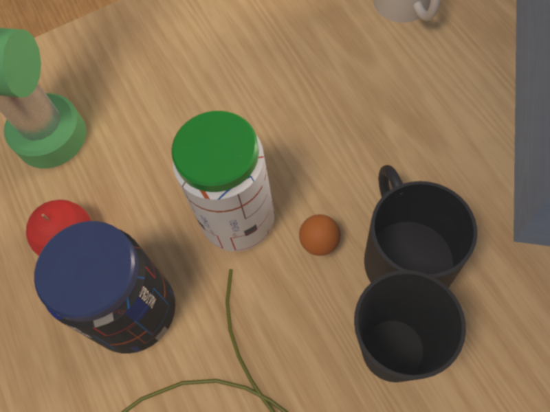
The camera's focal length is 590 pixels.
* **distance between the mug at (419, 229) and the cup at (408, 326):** 9.7 cm
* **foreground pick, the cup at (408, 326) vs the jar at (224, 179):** The jar
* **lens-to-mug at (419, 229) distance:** 57.3 cm
